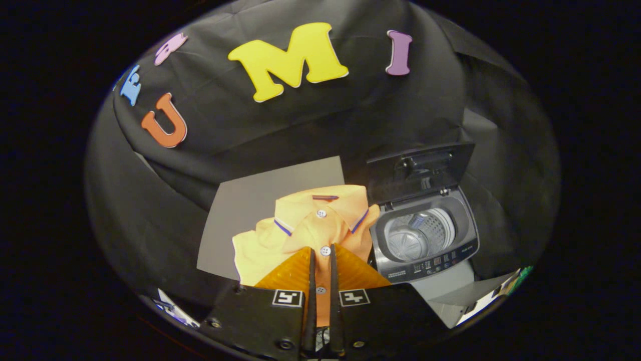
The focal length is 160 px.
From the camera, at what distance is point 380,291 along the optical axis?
0.060 meters
